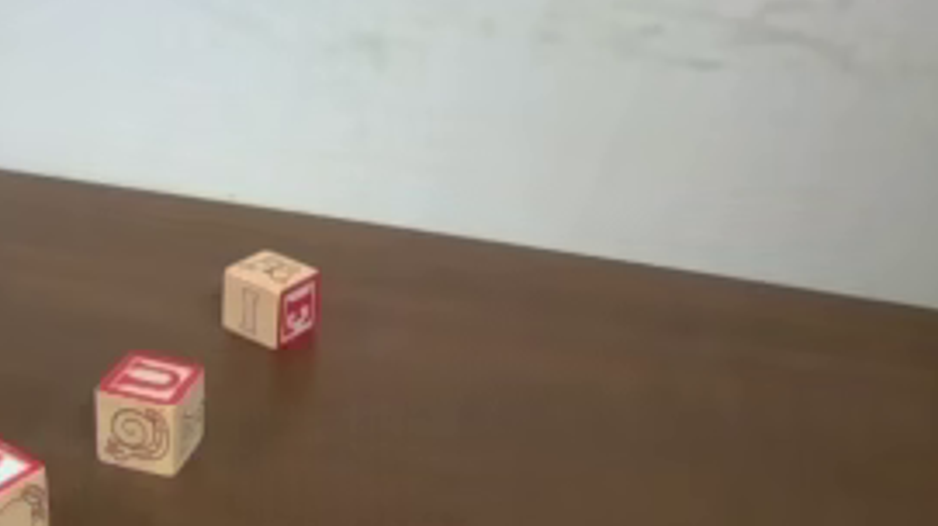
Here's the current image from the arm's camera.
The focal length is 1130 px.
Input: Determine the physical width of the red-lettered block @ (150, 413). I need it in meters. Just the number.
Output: 0.036
